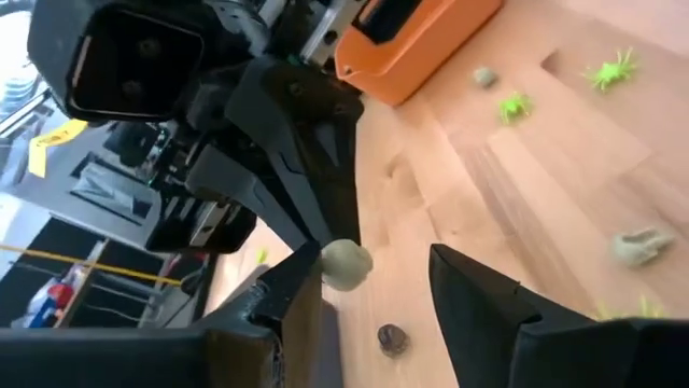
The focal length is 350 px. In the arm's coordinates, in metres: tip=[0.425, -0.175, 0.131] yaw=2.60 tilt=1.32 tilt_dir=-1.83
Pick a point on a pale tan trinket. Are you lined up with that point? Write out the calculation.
Pale tan trinket: at (345, 264)
Where the gripper would land if it went straight down: (573, 375)
Offset right in the picture ≈ -0.014 m
Offset up in the picture ≈ 0.003 m
Picture right, in the arm's axes = (cos(yaw), sin(yaw)) = (cos(2.60), sin(2.60)) = (-0.857, 0.516)
Picture up, in the arm's axes = (-sin(yaw), cos(yaw)) = (-0.516, -0.857)
Move = offset right · picture right + offset up · picture up = -0.014 · (-0.857, 0.516) + 0.003 · (-0.516, -0.857) = (0.010, -0.010) m
Goal = tip + move = (0.425, -0.175) + (0.010, -0.010) = (0.435, -0.185) m
Distance to move = √(0.010² + (-0.010)²) = 0.014 m
Lined up (within 0.02 m)? 0.014 < 0.02, so yes
